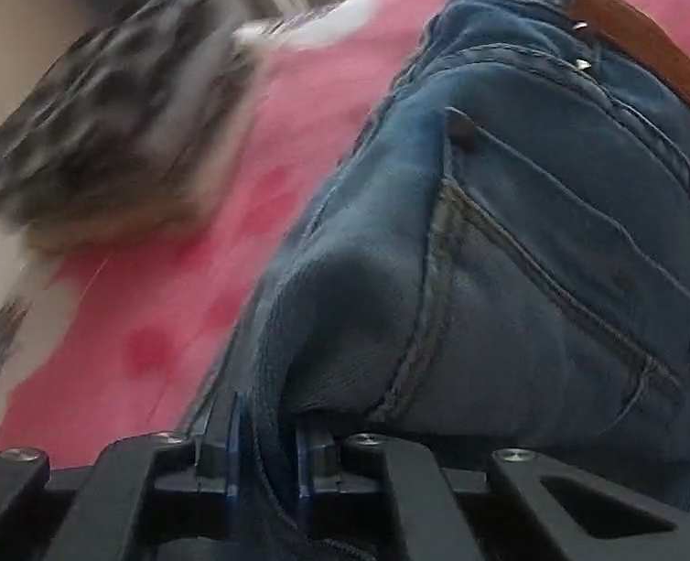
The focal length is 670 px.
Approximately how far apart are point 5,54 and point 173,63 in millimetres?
1072

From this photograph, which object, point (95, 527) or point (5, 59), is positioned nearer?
point (95, 527)

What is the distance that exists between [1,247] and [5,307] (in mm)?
854

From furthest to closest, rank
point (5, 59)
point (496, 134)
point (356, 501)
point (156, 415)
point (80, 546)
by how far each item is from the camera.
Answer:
point (5, 59)
point (156, 415)
point (496, 134)
point (356, 501)
point (80, 546)

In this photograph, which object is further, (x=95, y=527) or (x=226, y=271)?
(x=226, y=271)

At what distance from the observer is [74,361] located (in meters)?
0.484

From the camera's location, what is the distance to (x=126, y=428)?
415 millimetres

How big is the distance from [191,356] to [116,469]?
36.2cm

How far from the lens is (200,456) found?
3.98 inches

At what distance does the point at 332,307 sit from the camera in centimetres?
12.0

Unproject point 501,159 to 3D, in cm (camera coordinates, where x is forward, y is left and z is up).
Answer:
(14.5, -3.4, 2.6)

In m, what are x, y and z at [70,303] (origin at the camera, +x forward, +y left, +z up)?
(0.542, 0.229, -0.021)

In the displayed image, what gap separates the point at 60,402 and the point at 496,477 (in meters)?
0.435

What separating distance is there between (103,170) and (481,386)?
1.449 feet

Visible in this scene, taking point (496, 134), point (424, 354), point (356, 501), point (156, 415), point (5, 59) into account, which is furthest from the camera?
point (5, 59)

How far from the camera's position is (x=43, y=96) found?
0.630m

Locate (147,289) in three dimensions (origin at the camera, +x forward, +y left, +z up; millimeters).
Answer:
(510, 150, -8)

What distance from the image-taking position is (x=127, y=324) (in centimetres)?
48.8

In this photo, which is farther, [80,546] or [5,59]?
[5,59]

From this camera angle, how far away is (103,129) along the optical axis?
477mm

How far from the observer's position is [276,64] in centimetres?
66.5

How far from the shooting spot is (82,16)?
1515mm

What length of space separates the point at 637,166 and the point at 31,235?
0.569 metres
